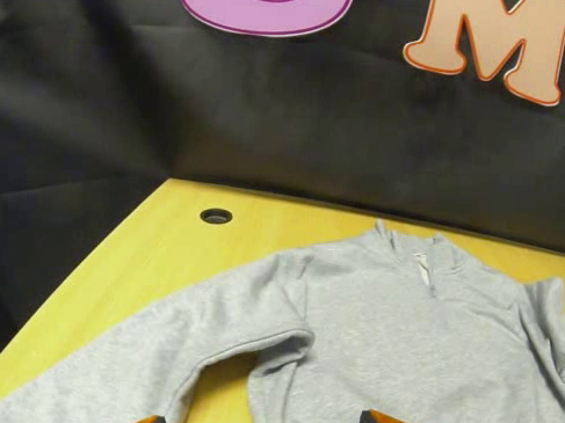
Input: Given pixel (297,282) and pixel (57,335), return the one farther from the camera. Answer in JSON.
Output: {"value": "pixel (297,282)"}
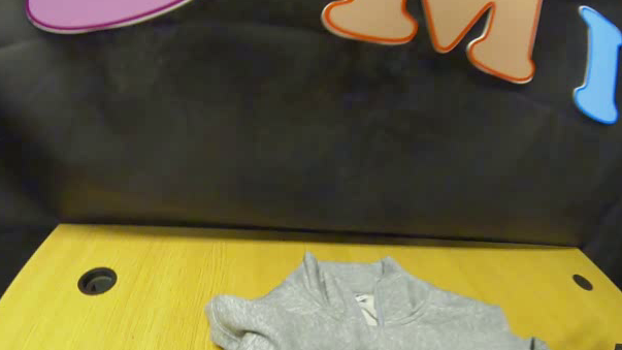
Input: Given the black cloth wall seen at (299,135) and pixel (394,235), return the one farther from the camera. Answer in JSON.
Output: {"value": "pixel (394,235)"}
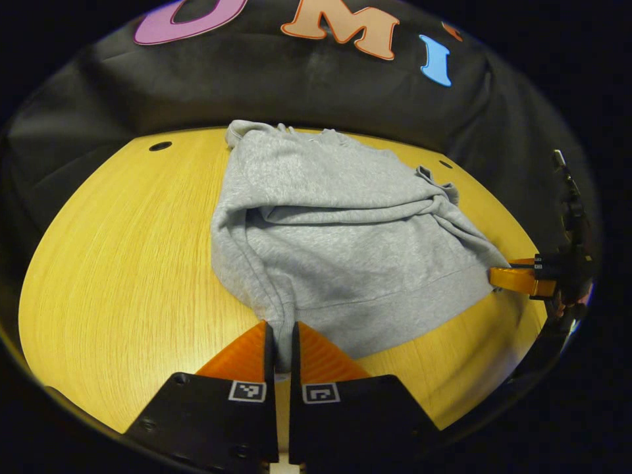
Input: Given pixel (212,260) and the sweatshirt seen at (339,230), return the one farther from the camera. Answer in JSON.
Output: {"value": "sweatshirt seen at (339,230)"}
